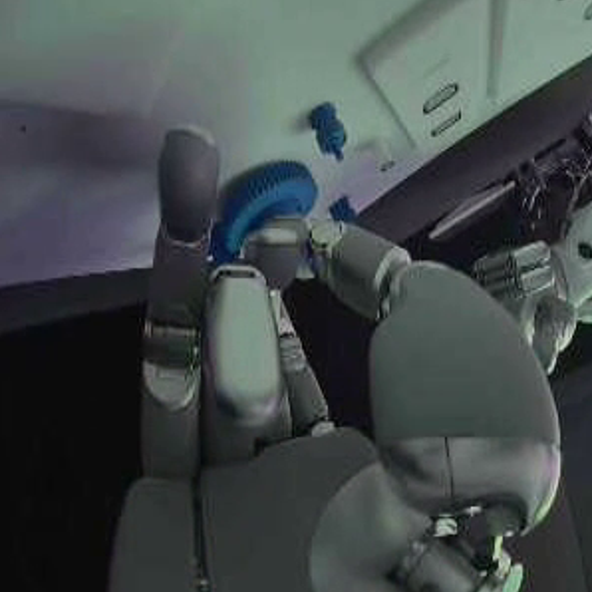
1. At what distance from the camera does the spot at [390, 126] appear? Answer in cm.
14.1 centimetres.
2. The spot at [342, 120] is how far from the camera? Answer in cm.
12.2 centimetres.
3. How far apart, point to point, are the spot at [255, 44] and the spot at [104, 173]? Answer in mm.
67 millimetres.
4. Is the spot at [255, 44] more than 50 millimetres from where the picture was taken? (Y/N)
Y.
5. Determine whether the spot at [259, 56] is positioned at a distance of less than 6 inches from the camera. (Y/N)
Y.
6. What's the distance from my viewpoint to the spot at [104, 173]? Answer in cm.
8.5 centimetres.
